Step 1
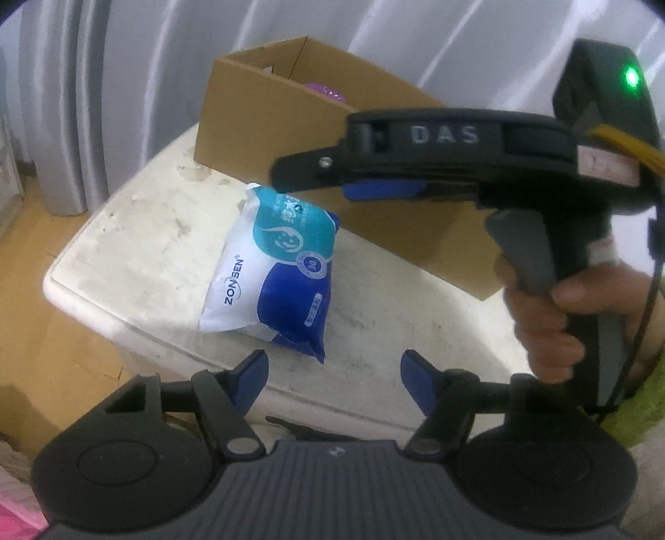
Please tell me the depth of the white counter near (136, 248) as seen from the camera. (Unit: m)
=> 0.178m
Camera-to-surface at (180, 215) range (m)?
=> 0.208m
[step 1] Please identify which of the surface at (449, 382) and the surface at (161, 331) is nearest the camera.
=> the surface at (449, 382)
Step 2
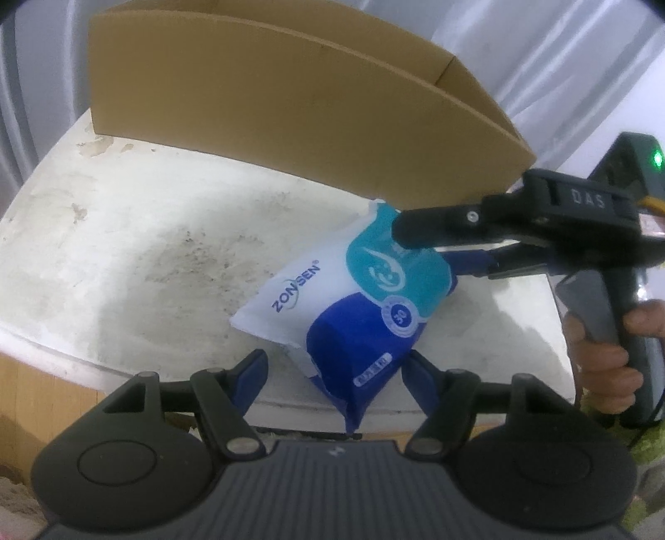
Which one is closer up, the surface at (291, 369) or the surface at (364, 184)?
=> the surface at (291, 369)
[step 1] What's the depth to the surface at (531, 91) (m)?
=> 0.430m
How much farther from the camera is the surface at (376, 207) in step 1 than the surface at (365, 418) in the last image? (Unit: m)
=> 0.085m
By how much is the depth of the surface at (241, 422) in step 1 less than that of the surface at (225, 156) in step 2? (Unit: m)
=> 0.138m
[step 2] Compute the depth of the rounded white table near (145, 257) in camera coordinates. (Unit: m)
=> 0.152m
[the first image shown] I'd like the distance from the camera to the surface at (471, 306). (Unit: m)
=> 0.291m
